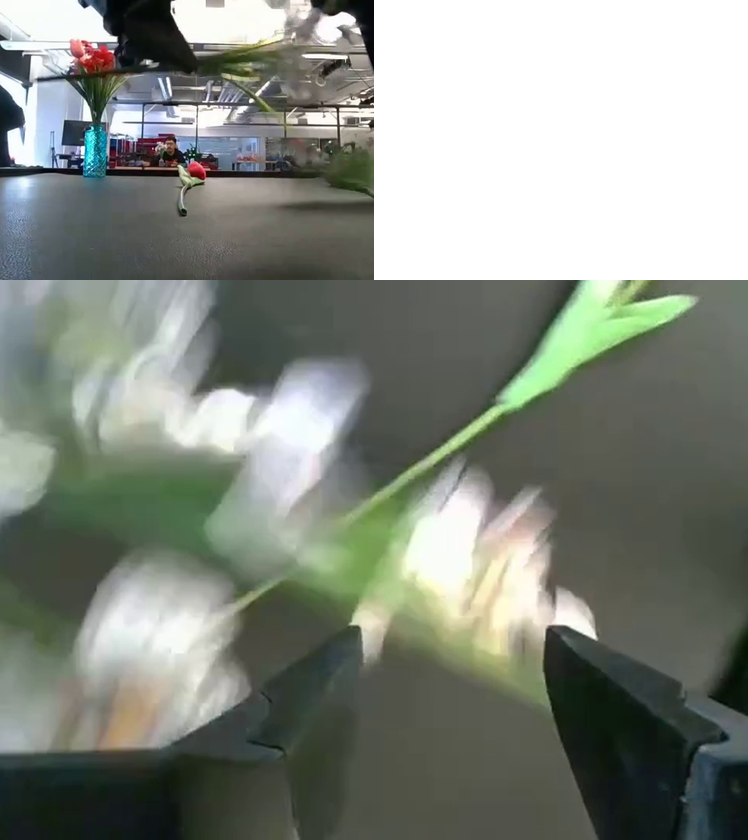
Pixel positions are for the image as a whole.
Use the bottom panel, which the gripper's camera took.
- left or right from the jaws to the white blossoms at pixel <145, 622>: Left
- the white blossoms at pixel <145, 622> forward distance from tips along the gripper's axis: 101 millimetres
